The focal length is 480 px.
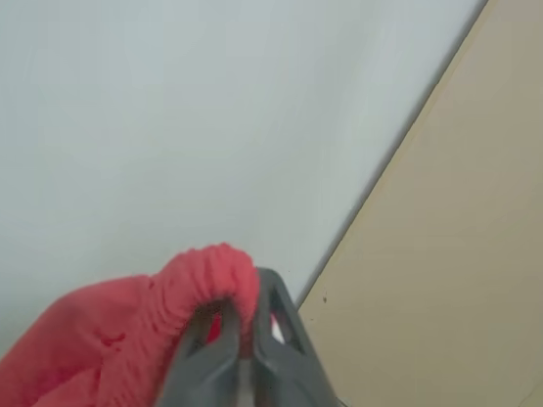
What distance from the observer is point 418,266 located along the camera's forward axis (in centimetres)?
103.3

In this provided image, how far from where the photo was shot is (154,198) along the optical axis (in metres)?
0.738

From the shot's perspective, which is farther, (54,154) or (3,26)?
(54,154)

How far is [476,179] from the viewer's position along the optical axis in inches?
38.87

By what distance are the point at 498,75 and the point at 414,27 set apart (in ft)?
0.723

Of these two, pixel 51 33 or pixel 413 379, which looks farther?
pixel 413 379

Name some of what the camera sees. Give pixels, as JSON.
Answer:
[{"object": "gathered elastic waistband", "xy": [202, 273]}]

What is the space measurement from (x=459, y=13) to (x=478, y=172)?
36.8 cm

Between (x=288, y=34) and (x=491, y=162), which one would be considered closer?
(x=288, y=34)

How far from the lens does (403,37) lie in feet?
3.585

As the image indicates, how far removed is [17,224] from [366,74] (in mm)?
763

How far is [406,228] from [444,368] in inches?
11.98

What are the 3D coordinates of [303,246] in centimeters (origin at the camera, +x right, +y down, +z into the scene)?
(8.4, 11.1, 123.4)

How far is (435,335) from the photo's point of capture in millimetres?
983

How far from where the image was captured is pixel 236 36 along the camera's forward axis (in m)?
0.714

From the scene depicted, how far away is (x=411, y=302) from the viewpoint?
1024mm

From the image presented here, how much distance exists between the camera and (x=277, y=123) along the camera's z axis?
89.7 centimetres

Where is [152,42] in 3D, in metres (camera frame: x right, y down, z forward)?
(-0.149, -0.200, 0.605)
